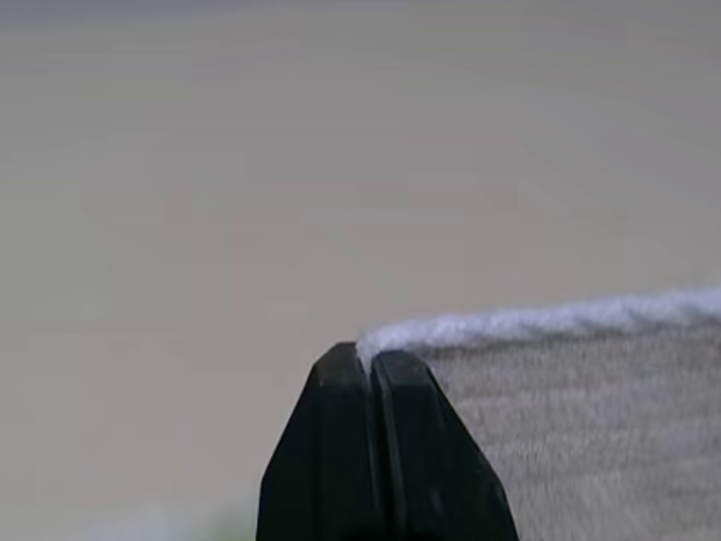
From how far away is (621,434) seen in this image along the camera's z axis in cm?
17.6

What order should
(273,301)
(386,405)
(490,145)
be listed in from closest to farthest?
1. (386,405)
2. (273,301)
3. (490,145)

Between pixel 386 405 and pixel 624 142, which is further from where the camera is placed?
pixel 624 142

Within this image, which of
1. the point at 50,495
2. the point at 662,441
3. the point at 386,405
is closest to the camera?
the point at 386,405

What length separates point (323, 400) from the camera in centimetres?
10.0

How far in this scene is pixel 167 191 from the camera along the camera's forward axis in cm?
44.8

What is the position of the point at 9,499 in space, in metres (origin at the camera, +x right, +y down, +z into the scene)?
(-0.149, 0.097, 0.270)

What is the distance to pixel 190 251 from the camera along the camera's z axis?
401 mm

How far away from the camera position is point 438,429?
94 millimetres

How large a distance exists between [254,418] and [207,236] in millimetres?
143

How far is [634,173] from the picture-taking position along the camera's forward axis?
489 mm

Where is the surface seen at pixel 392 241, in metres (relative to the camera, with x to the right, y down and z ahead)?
(0.019, -0.017, 0.419)

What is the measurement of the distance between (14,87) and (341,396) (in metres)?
0.562

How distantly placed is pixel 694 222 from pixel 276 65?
35.4 centimetres

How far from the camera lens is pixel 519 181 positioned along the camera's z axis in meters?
0.474

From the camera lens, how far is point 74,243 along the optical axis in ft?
1.319

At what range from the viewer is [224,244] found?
40.8 cm

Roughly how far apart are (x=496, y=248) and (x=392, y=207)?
0.238 ft

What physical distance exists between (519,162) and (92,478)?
13.87 inches

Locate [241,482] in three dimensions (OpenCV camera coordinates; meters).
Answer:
(-0.052, 0.091, 0.285)

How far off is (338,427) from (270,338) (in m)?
0.260

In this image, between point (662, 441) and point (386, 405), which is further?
point (662, 441)

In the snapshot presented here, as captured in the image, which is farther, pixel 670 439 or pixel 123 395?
pixel 123 395
